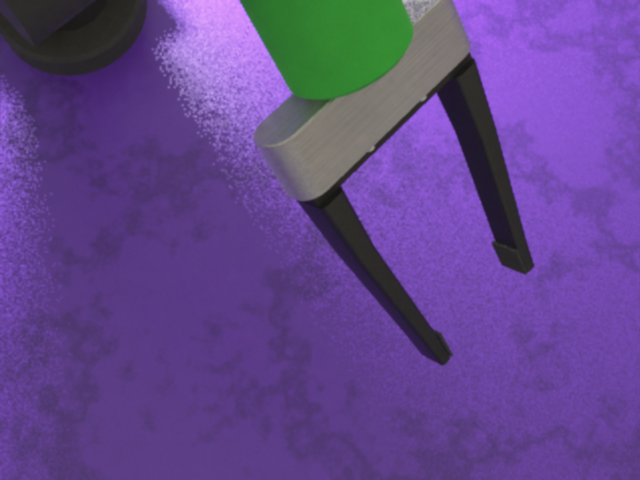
How much distance separates the camera from point [54, 69]? No need to be exact. Say it as you would aloud.
thirty-six inches
I'd like to know the distance between point [476, 102] and point [323, 256]. No need to be exact. Say it as you would aloud.
seventeen inches
Check: point [622, 30] nearer than 20 inches to camera? True or false?
false
How far back from the lens is point [301, 142]? No need to be exact. Say it as you would aloud.
sixteen inches
Relative to the camera, is point [476, 102] farther off than point [323, 256]? True or false?
false
